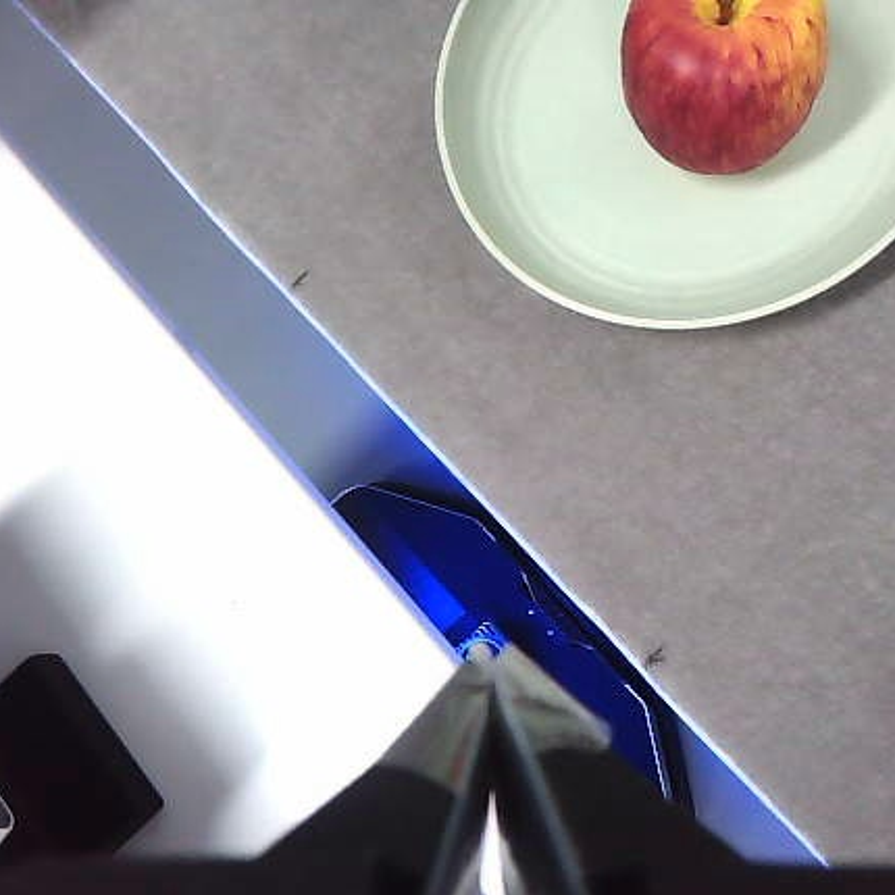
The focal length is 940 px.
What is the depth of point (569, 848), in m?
0.082
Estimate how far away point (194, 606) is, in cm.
40.0
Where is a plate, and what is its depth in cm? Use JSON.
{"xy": [633, 240], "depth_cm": 38.1}
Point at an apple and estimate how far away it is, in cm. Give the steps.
Location: (721, 73)
Edge pixels: (625, 87), (819, 87)
Span in the image = 819 - 625 = 194 px
True span: about 6.5 cm
Depth = focal length * true span / span in the image = 940 * 6.5 / 194 = 31.5 cm
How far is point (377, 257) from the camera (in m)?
0.405
